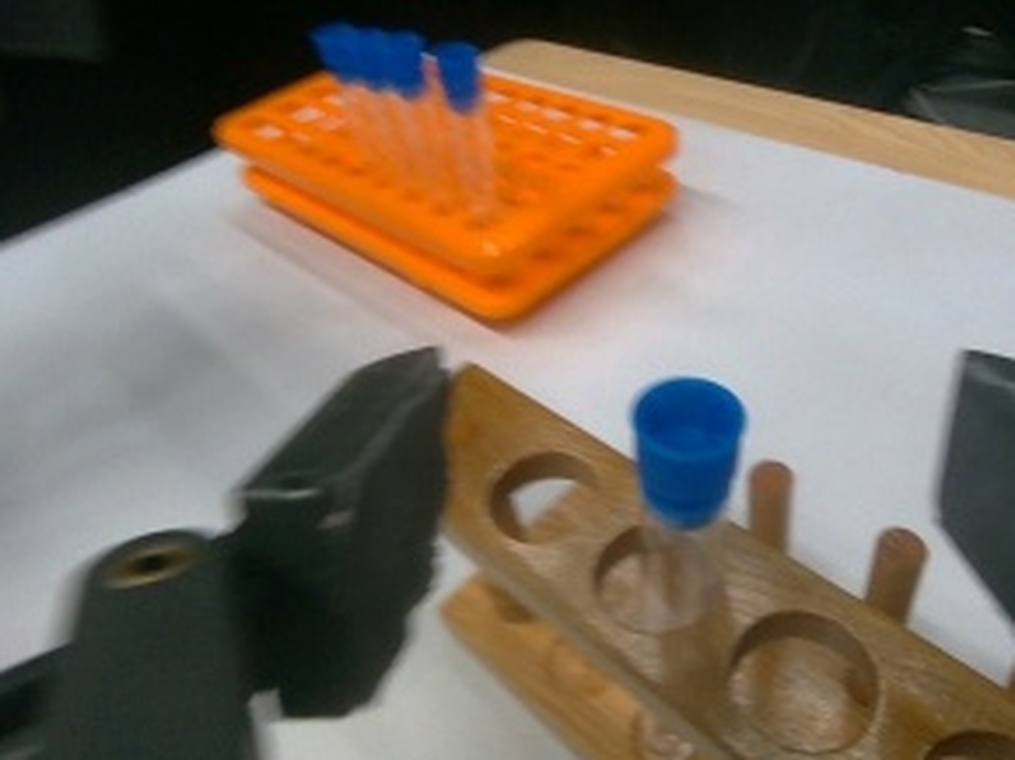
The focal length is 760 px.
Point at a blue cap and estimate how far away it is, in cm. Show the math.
Location: (687, 411)
Edge pixels: (689, 380), (689, 527)
Size in pixels = 527 − 380 = 147 px
Actual size ≈ 2.2 cm
Depth = focal length × actual size / size in pixels = 760 × 2.2 / 147 = 11.4 cm
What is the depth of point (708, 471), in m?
0.10
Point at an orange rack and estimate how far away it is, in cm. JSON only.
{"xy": [586, 187], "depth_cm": 32.2}
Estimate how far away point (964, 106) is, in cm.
173.7
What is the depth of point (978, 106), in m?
1.73
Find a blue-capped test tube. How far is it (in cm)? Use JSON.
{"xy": [456, 54], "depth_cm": 26.2}
